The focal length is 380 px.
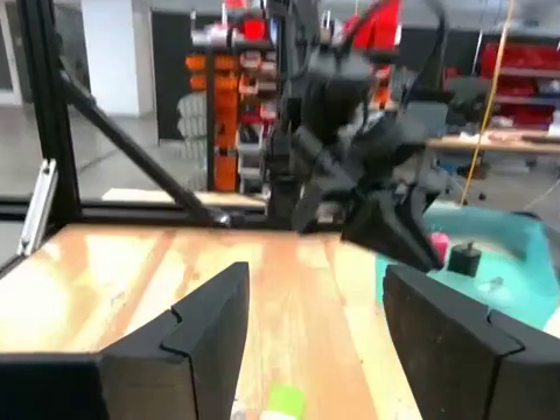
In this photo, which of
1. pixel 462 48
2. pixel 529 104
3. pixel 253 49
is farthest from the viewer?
pixel 462 48

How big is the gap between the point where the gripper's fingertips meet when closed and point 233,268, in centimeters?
2.5

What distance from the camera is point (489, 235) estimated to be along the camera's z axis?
594 millimetres

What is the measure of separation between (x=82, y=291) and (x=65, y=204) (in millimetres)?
216

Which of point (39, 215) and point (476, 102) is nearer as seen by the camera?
point (39, 215)

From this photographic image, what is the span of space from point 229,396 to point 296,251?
0.480 meters

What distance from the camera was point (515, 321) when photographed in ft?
0.224

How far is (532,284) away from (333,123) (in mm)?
345

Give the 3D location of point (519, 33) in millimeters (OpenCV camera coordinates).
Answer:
(2817, -2078, 4400)

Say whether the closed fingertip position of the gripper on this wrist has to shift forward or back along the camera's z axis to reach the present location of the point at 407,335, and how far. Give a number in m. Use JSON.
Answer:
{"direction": "back", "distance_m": 0.021}

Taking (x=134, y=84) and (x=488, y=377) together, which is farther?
(x=134, y=84)

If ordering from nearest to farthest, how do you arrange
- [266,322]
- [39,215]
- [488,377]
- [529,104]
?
[488,377] < [266,322] < [39,215] < [529,104]

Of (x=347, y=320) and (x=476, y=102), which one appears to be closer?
(x=347, y=320)

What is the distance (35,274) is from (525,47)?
16.784 ft

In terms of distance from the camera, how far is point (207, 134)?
253.4 centimetres

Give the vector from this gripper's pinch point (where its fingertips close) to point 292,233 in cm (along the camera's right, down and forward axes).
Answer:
(1.0, 2.0, 50.9)

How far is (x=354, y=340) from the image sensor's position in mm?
384

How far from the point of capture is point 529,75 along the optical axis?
12.411 feet

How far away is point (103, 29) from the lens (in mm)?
4490

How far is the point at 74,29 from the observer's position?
4.500 meters

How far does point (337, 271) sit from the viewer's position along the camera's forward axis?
0.515 meters

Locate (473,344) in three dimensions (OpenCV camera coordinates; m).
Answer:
(0.033, 0.023, 0.064)

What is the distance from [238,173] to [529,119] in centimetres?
304.8

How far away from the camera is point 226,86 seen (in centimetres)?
241.1

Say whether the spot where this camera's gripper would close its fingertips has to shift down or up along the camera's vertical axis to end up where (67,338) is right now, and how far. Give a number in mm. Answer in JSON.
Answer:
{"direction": "down", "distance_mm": 106}

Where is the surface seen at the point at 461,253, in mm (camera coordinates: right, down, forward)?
(235, 57, 486)

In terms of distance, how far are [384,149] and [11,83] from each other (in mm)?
5599
